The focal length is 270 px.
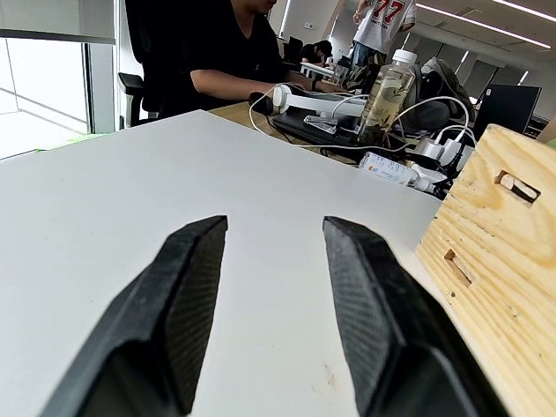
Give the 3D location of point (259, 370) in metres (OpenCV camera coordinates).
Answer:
(-0.011, 0.094, 0.151)

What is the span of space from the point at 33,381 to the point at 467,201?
34.5 cm

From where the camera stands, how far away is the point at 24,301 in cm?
15.0

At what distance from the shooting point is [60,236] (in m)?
0.20

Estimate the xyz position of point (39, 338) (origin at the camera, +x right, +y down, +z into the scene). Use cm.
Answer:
(-12.5, 6.8, 13.6)

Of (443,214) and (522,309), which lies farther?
(443,214)

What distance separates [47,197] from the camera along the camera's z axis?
22.9cm

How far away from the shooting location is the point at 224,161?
1.285 ft

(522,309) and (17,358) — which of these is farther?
(522,309)

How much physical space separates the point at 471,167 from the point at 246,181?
0.825 ft

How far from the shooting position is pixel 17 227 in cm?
19.4

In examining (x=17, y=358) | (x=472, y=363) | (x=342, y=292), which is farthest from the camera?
(x=17, y=358)

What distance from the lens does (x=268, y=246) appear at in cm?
25.0

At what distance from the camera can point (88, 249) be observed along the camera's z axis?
19.5 centimetres

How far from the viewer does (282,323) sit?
7.16 inches

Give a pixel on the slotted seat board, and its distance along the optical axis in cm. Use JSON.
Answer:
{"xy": [489, 253], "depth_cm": 23.0}

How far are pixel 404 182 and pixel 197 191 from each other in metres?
0.40

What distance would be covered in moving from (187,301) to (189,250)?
0.01 metres
